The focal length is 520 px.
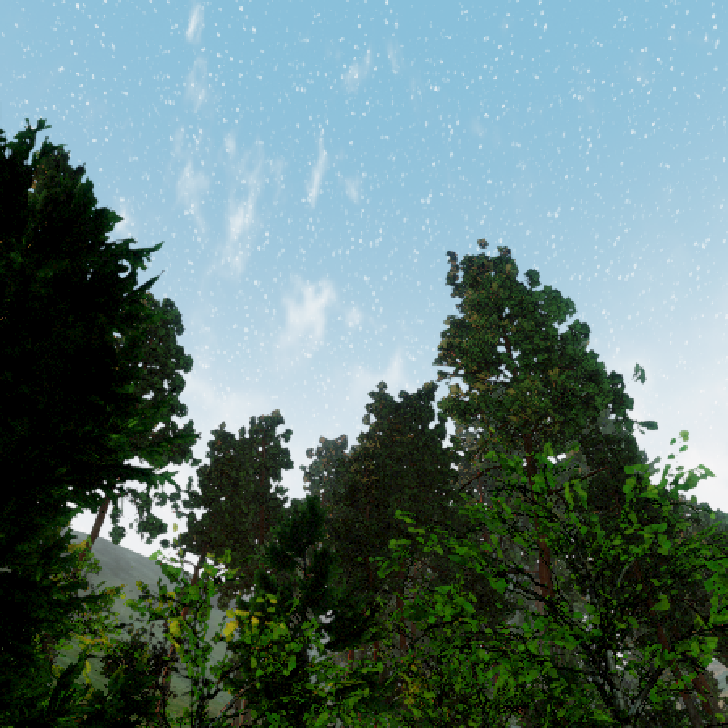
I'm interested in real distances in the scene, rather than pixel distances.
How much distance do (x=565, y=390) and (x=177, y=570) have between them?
4521cm

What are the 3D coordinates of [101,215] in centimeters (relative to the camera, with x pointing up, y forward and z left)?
(143, 480, 255)

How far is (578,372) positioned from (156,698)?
172 feet

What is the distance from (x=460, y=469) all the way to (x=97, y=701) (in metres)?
73.8

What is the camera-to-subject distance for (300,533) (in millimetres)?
22438

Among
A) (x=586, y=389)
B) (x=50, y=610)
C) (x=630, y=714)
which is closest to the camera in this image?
(x=50, y=610)

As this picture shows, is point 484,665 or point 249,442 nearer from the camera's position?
point 484,665

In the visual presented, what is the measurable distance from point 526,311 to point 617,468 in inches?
730

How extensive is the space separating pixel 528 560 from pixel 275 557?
5259 centimetres

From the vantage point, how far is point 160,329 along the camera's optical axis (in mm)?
40956

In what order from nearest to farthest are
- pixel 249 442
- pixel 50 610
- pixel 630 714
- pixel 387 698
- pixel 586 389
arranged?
pixel 50 610
pixel 630 714
pixel 586 389
pixel 249 442
pixel 387 698

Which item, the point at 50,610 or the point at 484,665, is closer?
the point at 50,610

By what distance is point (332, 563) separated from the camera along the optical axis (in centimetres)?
2291

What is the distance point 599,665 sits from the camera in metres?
14.1

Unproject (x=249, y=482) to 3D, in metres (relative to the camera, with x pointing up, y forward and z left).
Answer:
(-11.19, 47.04, 10.74)

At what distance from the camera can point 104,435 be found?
217 cm

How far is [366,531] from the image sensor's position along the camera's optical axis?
4014 cm

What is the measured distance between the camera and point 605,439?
170ft

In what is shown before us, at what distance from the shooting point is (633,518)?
14.3m

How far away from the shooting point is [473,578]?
5551cm

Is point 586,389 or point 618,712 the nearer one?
point 618,712

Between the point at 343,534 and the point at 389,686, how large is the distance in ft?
69.1

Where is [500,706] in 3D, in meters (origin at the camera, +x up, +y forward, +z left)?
(-10.05, 15.37, -3.93)
